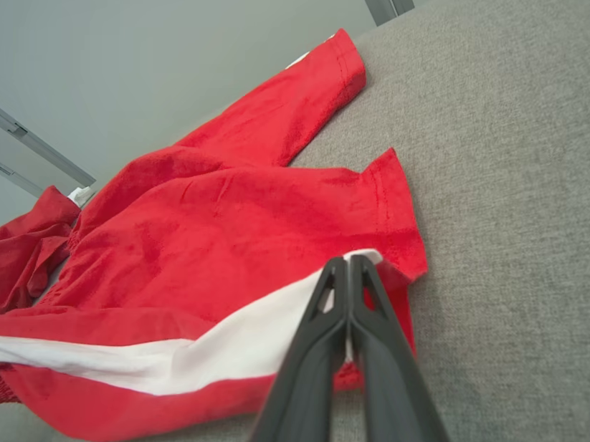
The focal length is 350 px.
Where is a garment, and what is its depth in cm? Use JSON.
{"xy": [140, 354], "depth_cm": 17.1}
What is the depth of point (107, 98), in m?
0.760
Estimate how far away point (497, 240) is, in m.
0.138
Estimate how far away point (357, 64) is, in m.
0.244
